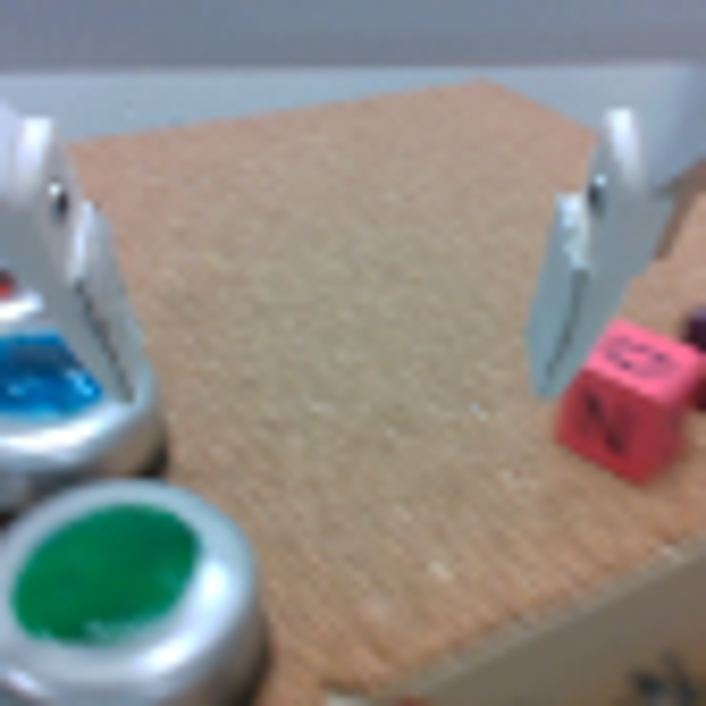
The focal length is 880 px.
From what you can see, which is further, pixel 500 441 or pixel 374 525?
pixel 500 441

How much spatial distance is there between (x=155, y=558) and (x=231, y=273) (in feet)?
0.63

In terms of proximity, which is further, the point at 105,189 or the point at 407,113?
the point at 407,113

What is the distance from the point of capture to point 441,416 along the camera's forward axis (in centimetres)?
31.8

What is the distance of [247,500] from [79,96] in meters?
0.67

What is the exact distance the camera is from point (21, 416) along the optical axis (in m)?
0.25

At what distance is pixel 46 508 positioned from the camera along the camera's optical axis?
0.756 feet

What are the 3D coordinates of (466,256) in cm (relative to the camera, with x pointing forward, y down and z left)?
(41.8, -4.6, -5.0)

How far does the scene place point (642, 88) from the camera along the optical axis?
0.78m

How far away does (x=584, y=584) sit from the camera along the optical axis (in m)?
0.26

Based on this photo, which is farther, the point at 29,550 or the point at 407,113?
the point at 407,113

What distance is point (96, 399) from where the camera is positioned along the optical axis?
0.26m

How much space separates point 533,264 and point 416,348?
0.299ft

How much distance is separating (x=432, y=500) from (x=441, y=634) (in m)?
0.05

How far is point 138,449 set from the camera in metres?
0.27

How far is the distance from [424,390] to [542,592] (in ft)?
0.32

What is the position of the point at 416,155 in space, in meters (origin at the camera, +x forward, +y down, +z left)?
(0.520, -0.117, -0.032)

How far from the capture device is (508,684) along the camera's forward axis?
22.9 centimetres

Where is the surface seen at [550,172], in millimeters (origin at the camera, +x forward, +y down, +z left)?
(501, -103, -107)

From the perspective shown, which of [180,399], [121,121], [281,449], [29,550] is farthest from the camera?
[121,121]

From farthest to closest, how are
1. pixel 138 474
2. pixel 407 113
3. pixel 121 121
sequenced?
pixel 121 121
pixel 407 113
pixel 138 474

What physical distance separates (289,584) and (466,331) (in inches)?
5.82

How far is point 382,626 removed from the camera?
9.55 inches
